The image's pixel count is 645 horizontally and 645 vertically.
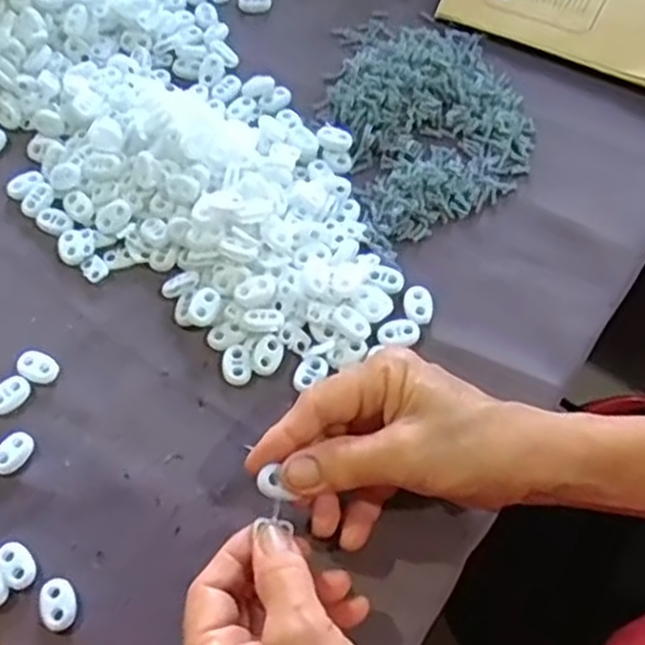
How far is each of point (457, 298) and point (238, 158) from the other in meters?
0.149

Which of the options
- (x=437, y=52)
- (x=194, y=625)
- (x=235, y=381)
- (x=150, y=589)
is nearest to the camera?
(x=194, y=625)

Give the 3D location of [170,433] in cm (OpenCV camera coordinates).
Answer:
(-7.7, 5.7, 39.0)

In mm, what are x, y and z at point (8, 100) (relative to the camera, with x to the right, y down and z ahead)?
(-203, -143, 501)

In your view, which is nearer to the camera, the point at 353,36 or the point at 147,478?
the point at 147,478

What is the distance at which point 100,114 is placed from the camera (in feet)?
1.571

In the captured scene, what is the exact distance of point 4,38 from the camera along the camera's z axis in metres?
0.506

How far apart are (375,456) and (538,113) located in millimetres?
285

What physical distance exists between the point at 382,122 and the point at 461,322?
0.469 feet

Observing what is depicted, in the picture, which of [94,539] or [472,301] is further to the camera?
[472,301]

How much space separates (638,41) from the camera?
0.505m

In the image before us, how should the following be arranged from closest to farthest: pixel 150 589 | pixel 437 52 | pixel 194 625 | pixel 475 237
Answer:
1. pixel 194 625
2. pixel 150 589
3. pixel 475 237
4. pixel 437 52

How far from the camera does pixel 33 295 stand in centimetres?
43.5

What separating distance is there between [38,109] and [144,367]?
0.200m

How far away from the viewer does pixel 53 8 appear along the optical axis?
52.2 centimetres

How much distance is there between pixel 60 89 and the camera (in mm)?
494

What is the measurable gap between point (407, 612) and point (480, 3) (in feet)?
1.334

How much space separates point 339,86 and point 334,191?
83 millimetres

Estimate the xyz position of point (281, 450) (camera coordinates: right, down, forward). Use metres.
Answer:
(-0.017, 0.055, 0.330)

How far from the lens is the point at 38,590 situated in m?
0.350

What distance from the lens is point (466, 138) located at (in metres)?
0.485

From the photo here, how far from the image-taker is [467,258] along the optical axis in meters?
0.446

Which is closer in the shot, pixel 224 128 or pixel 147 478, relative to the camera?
pixel 147 478
